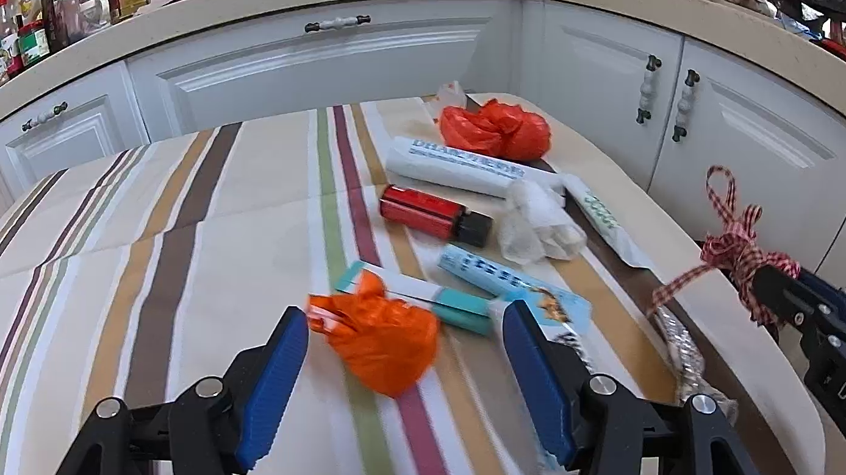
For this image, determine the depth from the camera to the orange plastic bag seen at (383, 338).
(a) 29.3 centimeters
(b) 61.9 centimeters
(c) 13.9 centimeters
c
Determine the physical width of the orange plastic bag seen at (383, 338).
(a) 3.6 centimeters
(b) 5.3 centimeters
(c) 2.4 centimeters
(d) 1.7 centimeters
a
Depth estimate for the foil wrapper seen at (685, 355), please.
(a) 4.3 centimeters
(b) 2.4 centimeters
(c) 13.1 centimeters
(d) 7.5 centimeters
c
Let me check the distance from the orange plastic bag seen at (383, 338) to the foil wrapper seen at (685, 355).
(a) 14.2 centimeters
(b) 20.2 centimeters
a
